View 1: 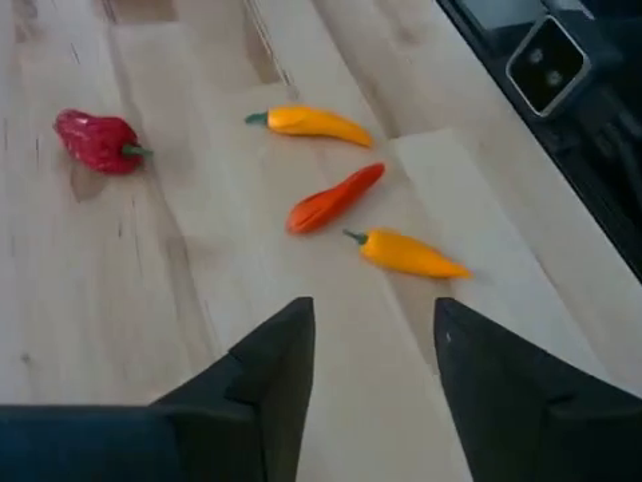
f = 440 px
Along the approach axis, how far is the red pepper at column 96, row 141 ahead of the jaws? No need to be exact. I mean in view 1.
around 4 inches
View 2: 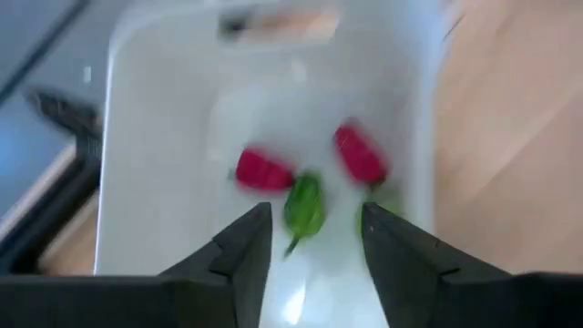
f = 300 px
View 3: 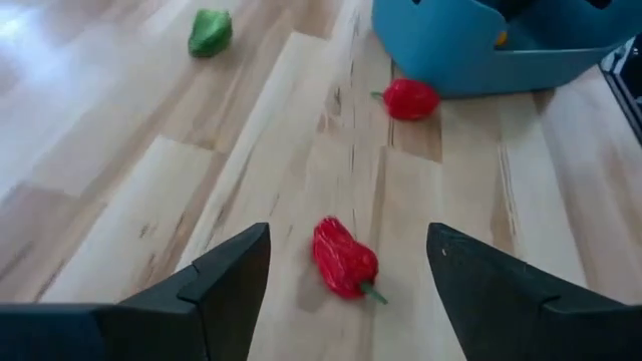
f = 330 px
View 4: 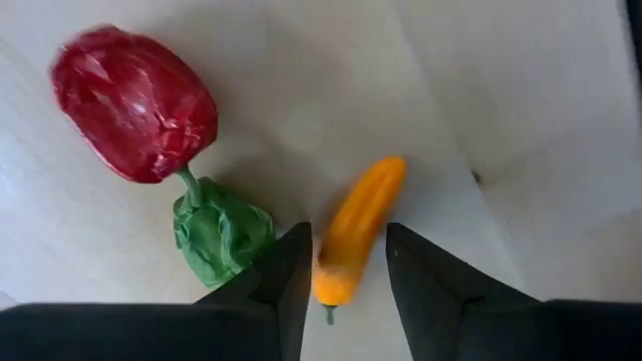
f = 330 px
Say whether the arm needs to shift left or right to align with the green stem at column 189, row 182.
left
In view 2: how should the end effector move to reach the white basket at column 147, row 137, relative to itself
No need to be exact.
left by 3 inches, up by 1 inch, forward by 2 inches
